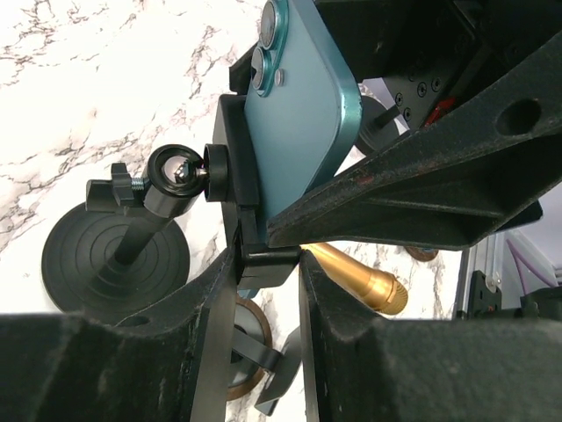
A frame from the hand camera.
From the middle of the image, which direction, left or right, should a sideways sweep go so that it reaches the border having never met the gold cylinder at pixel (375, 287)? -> Left
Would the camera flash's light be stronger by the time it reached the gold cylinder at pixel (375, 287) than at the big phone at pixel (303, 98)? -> No
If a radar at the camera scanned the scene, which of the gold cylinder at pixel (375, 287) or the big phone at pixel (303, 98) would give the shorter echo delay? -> The big phone
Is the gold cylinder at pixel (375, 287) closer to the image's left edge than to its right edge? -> No
